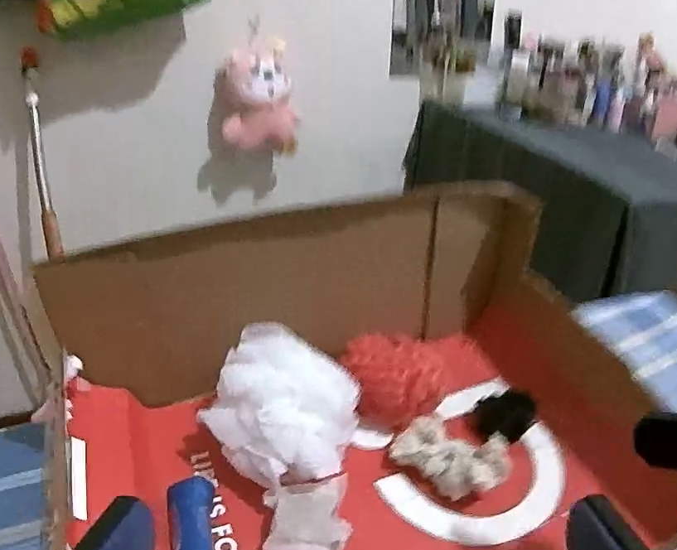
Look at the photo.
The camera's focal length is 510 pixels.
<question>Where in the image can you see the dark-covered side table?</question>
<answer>(608, 179)</answer>
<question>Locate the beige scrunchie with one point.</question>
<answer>(452, 454)</answer>
